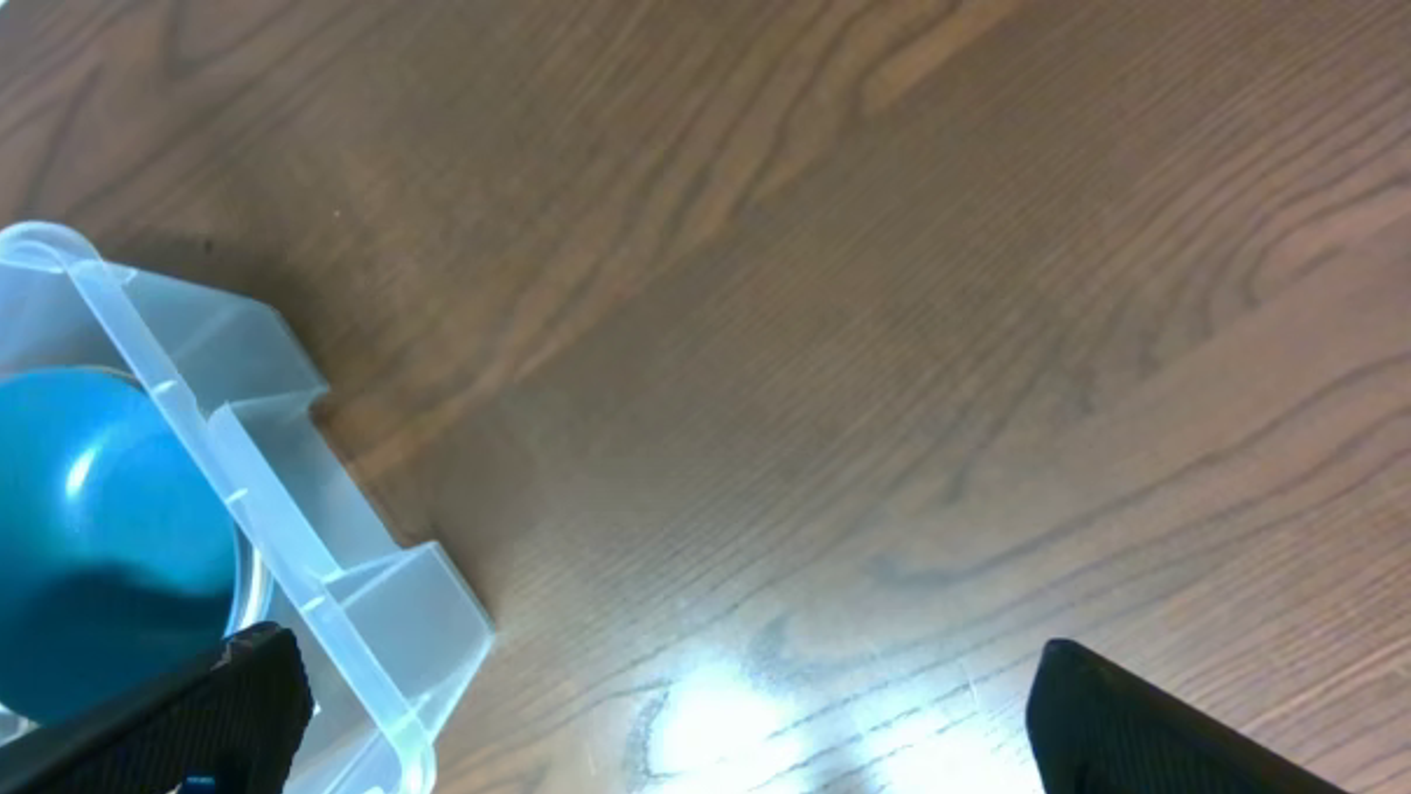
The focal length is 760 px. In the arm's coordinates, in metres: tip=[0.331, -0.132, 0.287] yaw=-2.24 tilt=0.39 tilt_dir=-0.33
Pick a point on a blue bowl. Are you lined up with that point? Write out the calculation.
Blue bowl: at (73, 521)
Where the gripper would land: (739, 453)
Gap right in the image ≈ -0.355 m
Gap up in the image ≈ -0.040 m
Image right, in the arm's axes = (cos(yaw), sin(yaw)) = (cos(-2.24), sin(-2.24)) = (-0.620, -0.784)
Image up, in the arm's axes = (-sin(yaw), cos(yaw)) = (0.784, -0.620)
Move = gap right × image right + gap up × image up = -0.355 × (-0.620, -0.784) + (-0.040) × (0.784, -0.620) = (0.189, 0.303) m
Goal = tip + move = (0.331, -0.132) + (0.189, 0.303) = (0.520, 0.171) m
Length of the move = √(0.189² + 0.303²) = 0.357 m
Lined up (within 0.02 m)? 0.357 ≥ 0.02, so no
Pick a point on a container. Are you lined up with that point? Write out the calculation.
Container: at (38, 307)
Where the gripper would land: (739, 453)
Gap right in the image ≈ -0.295 m
Gap up in the image ≈ 0.069 m
Image right, in the arm's axes = (cos(yaw), sin(yaw)) = (cos(-2.24), sin(-2.24)) = (-0.620, -0.784)
Image up, in the arm's axes = (-sin(yaw), cos(yaw)) = (0.784, -0.620)
Move = gap right × image right + gap up × image up = -0.295 × (-0.620, -0.784) + 0.069 × (0.784, -0.620) = (0.237, 0.188) m
Goal = tip + move = (0.331, -0.132) + (0.237, 0.188) = (0.568, 0.056) m
Length of the move = √(0.237² + 0.188²) = 0.303 m
Lined up (within 0.02 m)? 0.303 ≥ 0.02, so no
